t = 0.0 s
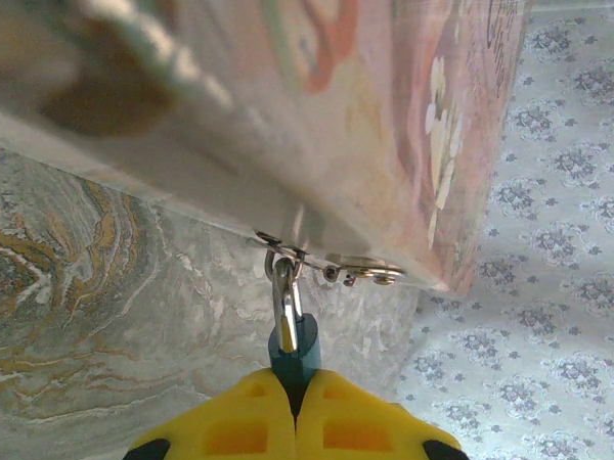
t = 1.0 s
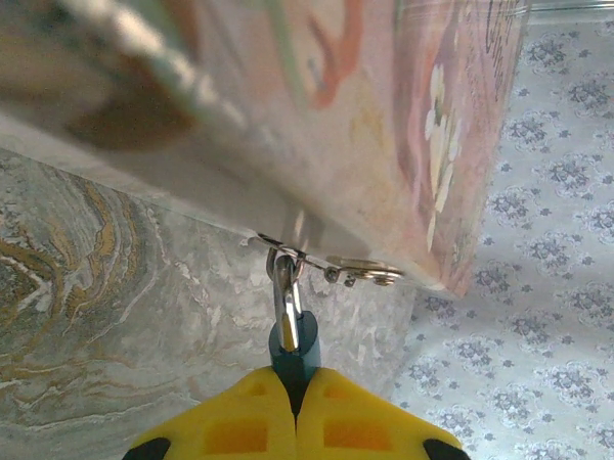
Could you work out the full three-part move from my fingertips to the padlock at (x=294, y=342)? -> 0.001 meters left, 0.012 meters up and 0.005 meters forward
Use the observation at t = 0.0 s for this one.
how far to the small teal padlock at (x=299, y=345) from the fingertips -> roughly 0.013 meters
